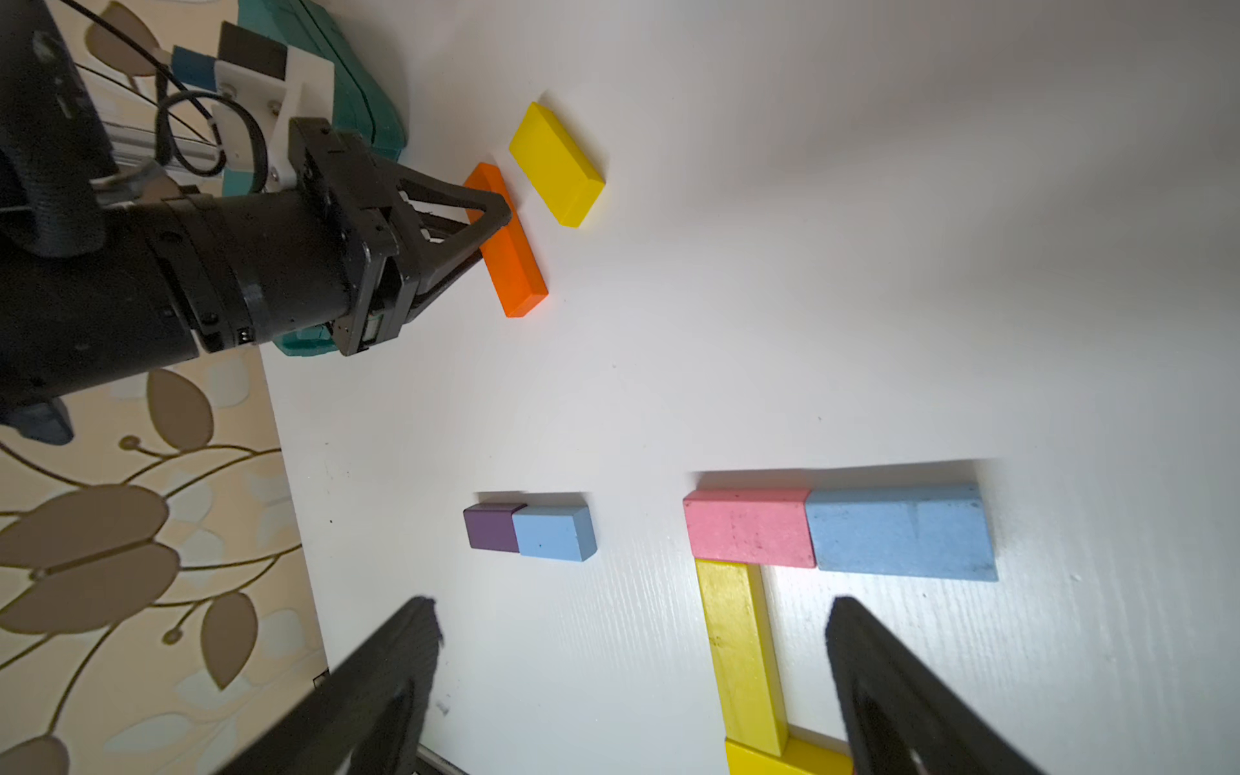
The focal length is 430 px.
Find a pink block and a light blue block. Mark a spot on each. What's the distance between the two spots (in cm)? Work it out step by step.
Pink block: at (746, 526), depth ≈ 19.8 cm
Light blue block: at (553, 528), depth ≈ 27.2 cm
Offset across the image ≈ 10.3 cm
Depth offset = 27.2 − 19.8 = 7.4 cm
Straight-line distance = √(offset across the image² + depth offset²) = √(10.3² + 7.4²) = 12.7 cm
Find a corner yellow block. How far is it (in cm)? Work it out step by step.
Pixel: (557, 168)
Opposite edges: (522, 122), (588, 210)
Apparent span = √((588 − 522)² + (210 − 122)²) = 110 px
Real span ≈ 6.1 cm
Depth = focal length × real span / apparent span = 430 × 6.1 / 110 = 23.8 cm
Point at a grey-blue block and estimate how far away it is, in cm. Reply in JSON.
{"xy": [901, 531], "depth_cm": 16.1}
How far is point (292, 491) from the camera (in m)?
0.580
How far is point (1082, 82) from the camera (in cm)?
13.4
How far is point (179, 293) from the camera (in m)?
0.182
